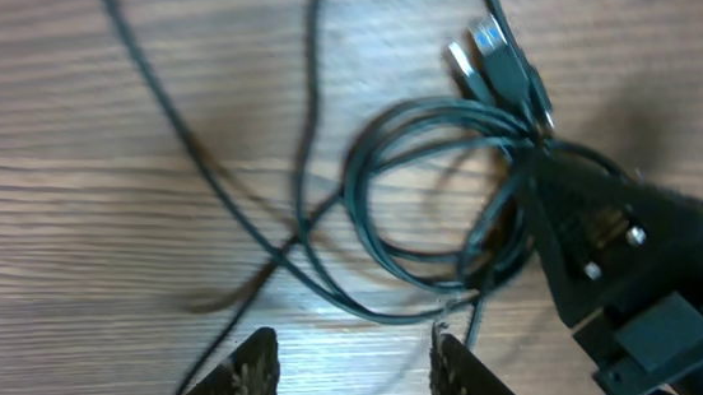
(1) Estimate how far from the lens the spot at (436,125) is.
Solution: around 0.210 m
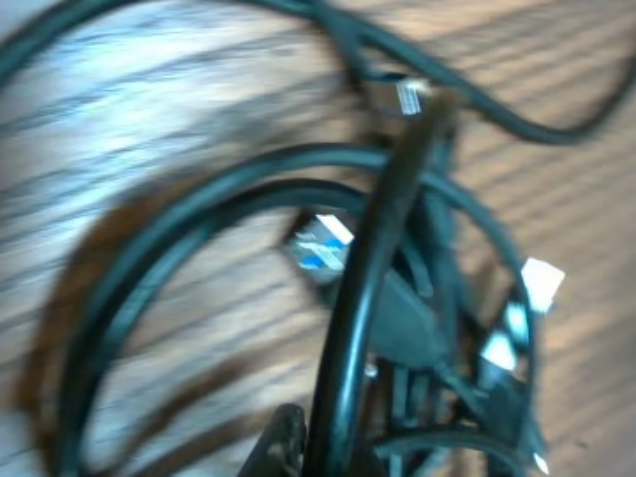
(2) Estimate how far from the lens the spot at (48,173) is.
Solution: around 0.094 m
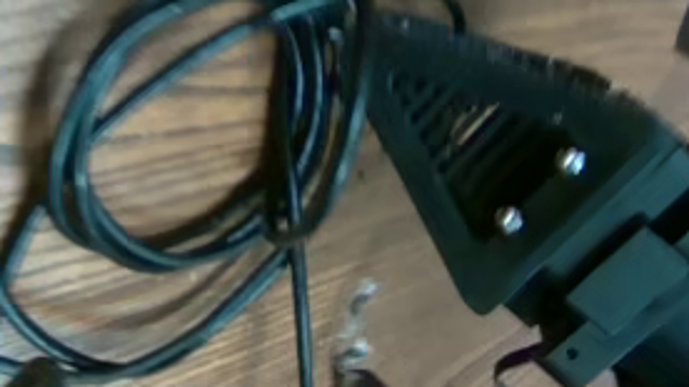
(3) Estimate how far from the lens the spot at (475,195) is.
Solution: around 0.227 m
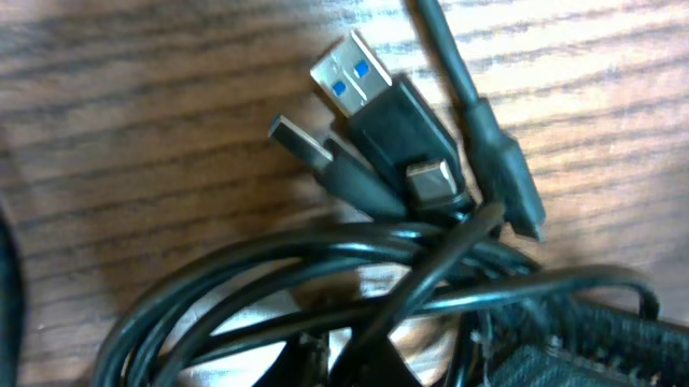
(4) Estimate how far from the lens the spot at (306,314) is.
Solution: around 0.079 m
